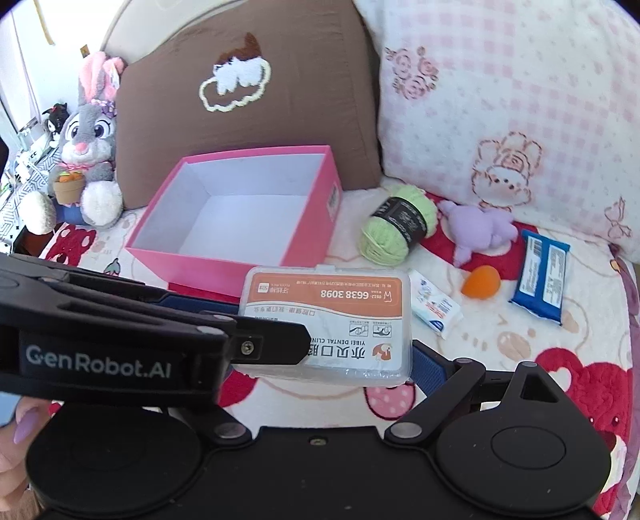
<question>Determine the distance from the purple plush @ column 476, row 228 to the pink pillow @ column 500, row 100.</question>
<answer>approx. 7.1 inches</answer>
<question>What distance separates the blue packet @ column 540, row 276 from the camera?</question>
<answer>approx. 12.4 inches</answer>
<question>Figure out the depth difference between the brown pillow @ column 240, row 120 and the closer green yarn ball @ column 393, row 232</question>
<answer>approx. 2.7 inches</answer>
<question>From where this photo was taken, how far away is the orange sponge @ column 480, row 280?</question>
<answer>approx. 12.9 inches</answer>
<question>Compared with the spot at column 341, row 131, is the bunny toy @ column 90, row 140 closer to the camera?</question>
<answer>no</answer>
<question>What is the distance between the spot at column 210, row 138 and the brown pillow @ column 240, row 120, measured point to point?</question>
<answer>approx. 3.0 inches</answer>
<question>I need the actual distance from the green yarn ball @ column 393, row 232 to the pink box @ column 224, row 268, not the on-screen one.</question>
<answer>approx. 8.1 inches</answer>
<question>Tell me if the pink pillow @ column 500, row 100 is farther away than the purple plush @ column 476, row 228.</question>
<answer>no</answer>
